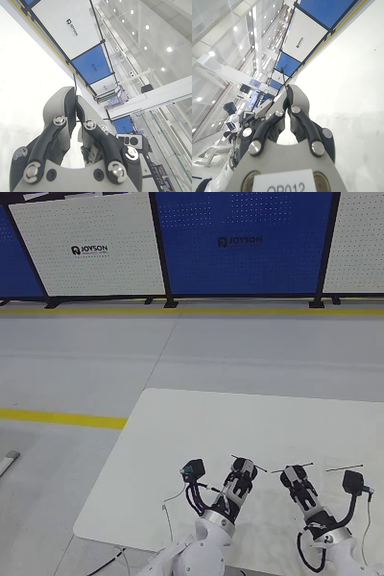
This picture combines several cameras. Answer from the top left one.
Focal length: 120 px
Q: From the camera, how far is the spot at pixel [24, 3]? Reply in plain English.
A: That's 1.62m.
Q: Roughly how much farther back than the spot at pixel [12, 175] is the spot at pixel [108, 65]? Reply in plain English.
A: Roughly 3.10m.
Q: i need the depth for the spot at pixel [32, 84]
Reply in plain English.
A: Approximately 0.30m.
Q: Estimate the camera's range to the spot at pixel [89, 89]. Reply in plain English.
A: Roughly 3.83m from the viewpoint.
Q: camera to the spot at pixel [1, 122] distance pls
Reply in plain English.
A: It's 0.17m away.
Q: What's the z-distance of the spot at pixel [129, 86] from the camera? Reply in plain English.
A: 5.06m or so.
